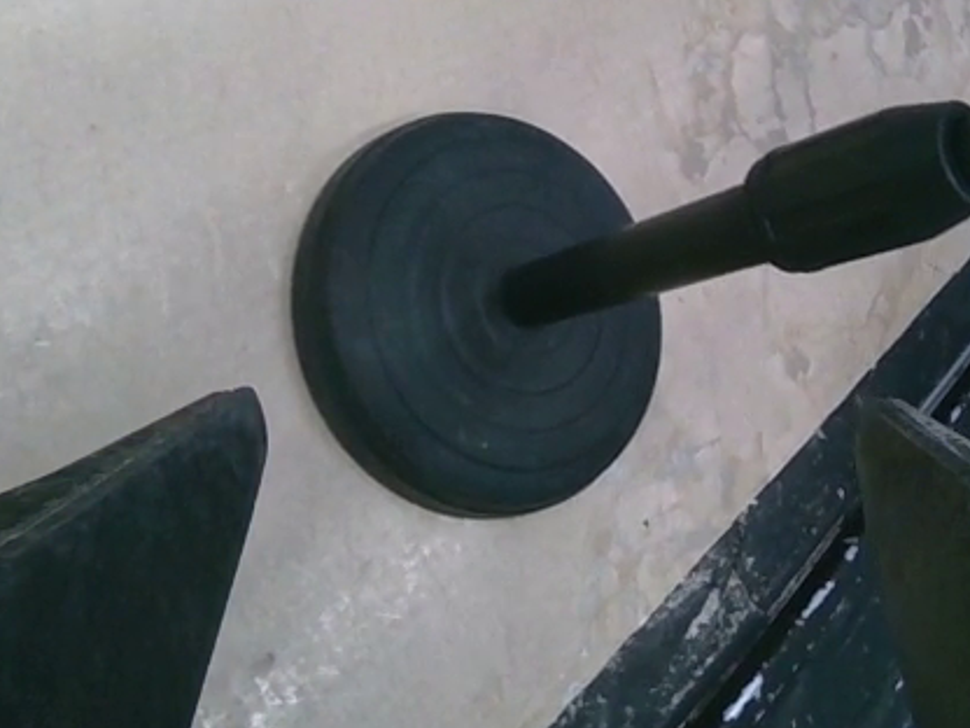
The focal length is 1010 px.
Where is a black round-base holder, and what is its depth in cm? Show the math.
Pixel: (481, 409)
Opposite edges: (412, 125), (534, 509)
Size in the image = sqrt((534 - 412)^2 + (509 - 125)^2) = 403 px
Physical size: about 10.4 cm
Depth = focal length * physical size / size in the image = 1010 * 10.4 / 403 = 26.1 cm
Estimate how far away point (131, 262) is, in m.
0.223
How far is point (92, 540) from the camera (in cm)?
9.8
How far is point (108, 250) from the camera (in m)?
0.220
